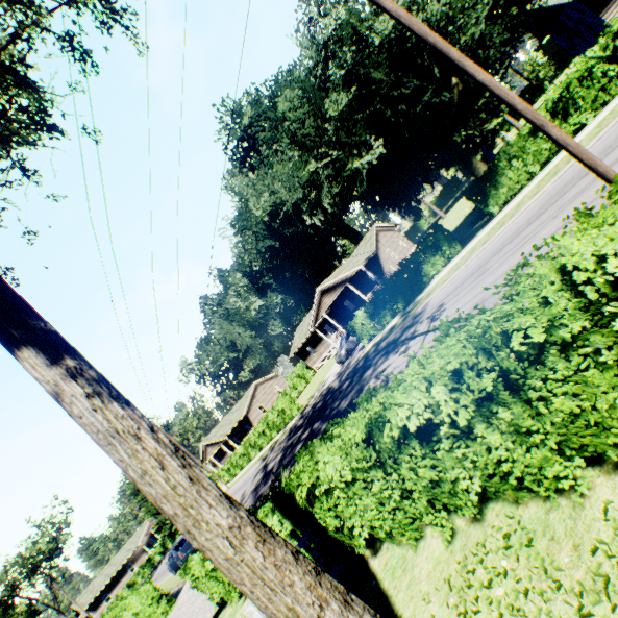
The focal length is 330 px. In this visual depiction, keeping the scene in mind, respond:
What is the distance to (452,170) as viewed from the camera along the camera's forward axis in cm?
4489

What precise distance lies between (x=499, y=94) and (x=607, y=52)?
1467cm

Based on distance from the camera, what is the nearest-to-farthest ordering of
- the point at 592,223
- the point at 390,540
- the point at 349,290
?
the point at 592,223, the point at 390,540, the point at 349,290

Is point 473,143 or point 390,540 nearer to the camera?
point 390,540

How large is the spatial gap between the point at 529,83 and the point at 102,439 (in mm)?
74337

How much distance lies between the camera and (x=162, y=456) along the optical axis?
4.09 meters

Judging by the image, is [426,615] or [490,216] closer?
[426,615]

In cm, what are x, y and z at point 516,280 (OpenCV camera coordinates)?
(237, -32, 373)

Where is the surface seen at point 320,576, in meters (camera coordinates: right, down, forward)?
(0.15, 3.24, 3.99)

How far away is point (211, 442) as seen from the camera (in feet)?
166

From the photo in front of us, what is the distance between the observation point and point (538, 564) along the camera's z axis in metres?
3.37

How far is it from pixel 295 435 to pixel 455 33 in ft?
79.1

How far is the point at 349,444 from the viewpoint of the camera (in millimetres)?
4850

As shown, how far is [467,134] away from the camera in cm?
4335

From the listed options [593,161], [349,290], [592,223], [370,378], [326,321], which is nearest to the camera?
[592,223]

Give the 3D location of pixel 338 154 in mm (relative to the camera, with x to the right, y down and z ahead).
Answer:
(1328, -6868, 14915)

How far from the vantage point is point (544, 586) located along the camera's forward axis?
3.23 meters

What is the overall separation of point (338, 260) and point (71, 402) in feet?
239

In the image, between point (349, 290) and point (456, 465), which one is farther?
point (349, 290)

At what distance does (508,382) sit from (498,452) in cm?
81

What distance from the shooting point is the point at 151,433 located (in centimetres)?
423

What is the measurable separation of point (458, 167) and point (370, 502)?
4903 cm

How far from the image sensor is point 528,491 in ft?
13.6
